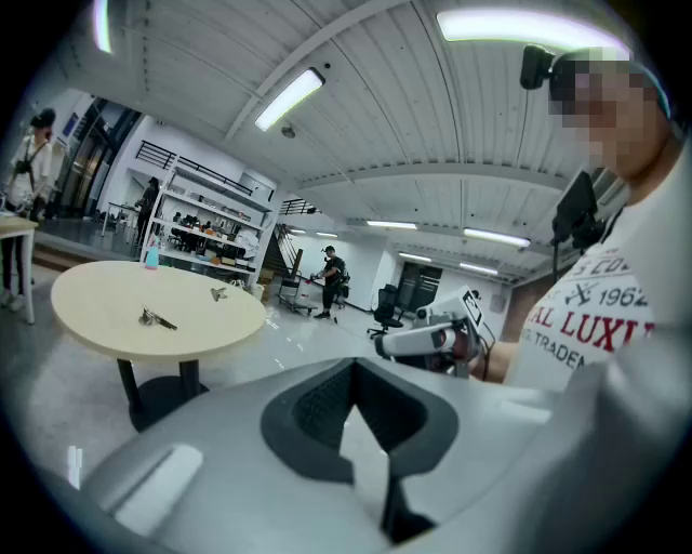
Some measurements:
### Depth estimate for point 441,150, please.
1.60 metres

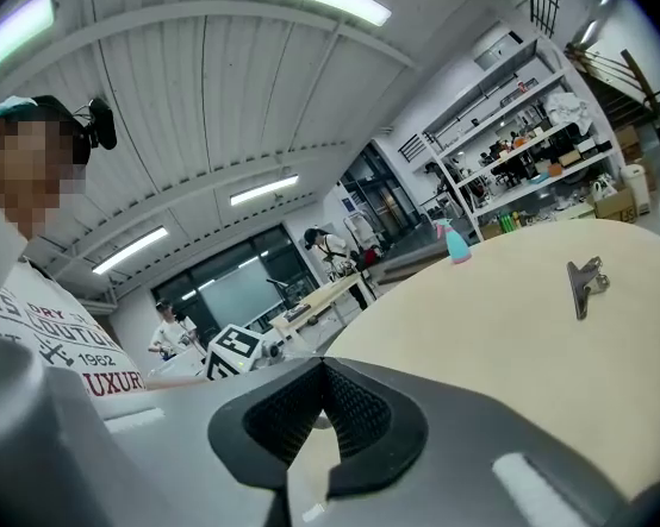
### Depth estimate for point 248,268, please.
3.98 metres

